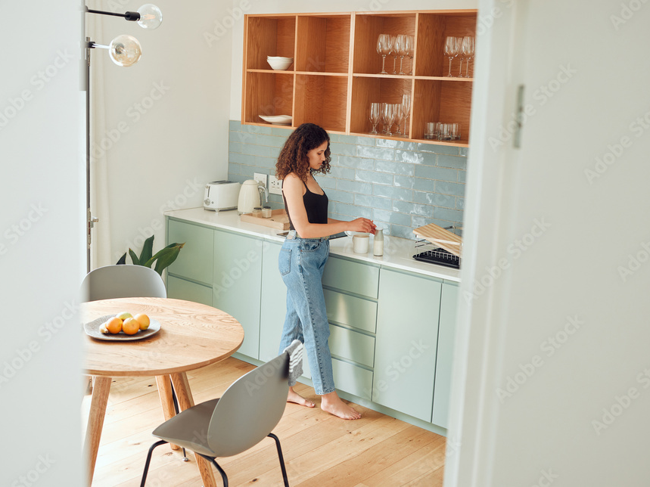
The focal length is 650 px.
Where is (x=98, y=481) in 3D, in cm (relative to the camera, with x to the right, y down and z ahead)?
(-96, 101, 277)

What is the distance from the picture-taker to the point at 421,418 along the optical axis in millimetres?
3373

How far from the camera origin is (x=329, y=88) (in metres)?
4.31

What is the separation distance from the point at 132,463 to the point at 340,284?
4.51 feet

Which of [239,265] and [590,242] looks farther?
[239,265]

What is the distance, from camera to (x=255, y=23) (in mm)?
4394

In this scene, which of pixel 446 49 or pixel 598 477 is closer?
pixel 598 477

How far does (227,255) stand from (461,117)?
5.36 feet

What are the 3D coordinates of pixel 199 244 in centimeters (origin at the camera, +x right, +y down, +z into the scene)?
(-81, 1, 423)

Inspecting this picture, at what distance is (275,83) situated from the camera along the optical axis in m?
4.59

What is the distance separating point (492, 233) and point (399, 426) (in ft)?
9.05

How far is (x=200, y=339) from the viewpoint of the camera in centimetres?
248

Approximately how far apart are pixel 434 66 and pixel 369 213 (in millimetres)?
974

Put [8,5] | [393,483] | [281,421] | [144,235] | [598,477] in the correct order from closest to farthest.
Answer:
[8,5] < [598,477] < [393,483] < [281,421] < [144,235]

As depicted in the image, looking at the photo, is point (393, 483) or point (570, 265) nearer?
point (570, 265)

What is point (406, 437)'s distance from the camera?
11.0 ft

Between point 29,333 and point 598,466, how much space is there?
815 millimetres

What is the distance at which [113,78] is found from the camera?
3.96 m

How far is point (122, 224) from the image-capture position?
4.18m

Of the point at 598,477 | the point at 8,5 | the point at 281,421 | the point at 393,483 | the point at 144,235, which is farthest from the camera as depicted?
the point at 144,235

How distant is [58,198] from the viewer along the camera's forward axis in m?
0.87

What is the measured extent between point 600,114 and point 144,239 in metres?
3.79

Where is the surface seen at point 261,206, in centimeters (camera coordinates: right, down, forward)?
(-44, -26, 452)
